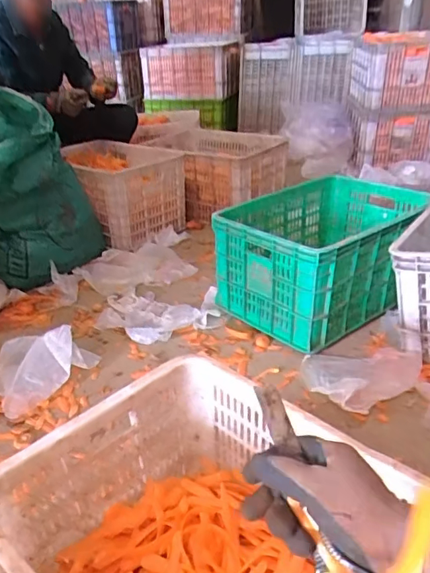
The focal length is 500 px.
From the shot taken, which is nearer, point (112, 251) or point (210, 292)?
point (210, 292)

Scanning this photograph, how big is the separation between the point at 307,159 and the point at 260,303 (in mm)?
1635

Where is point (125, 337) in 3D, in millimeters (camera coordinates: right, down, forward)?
(-225, 127, 1224)

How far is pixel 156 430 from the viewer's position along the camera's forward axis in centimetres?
69.5

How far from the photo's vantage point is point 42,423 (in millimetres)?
965

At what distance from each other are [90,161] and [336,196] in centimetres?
95.4

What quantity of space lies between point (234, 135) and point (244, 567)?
1882 mm

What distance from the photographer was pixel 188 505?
2.121ft

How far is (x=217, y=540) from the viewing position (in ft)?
2.024

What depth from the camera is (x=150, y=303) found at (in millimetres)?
1381

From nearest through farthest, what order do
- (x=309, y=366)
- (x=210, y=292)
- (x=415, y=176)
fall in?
(x=309, y=366), (x=210, y=292), (x=415, y=176)

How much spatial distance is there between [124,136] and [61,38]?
420 millimetres

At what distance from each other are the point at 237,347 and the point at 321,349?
19.5 centimetres

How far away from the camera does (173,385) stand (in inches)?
27.33

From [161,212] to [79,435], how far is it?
4.199 feet

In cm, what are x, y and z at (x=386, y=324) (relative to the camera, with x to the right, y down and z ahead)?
(42.1, 9.6, 124.4)

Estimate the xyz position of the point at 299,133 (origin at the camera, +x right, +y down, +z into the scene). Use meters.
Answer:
(0.449, -0.818, 2.783)

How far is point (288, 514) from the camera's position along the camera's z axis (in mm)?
364

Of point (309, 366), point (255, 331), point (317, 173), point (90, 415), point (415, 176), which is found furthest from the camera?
point (317, 173)

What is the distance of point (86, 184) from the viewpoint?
5.607 ft

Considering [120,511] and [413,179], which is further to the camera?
[413,179]

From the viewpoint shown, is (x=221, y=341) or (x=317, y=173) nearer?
(x=221, y=341)

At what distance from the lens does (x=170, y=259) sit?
160.0cm
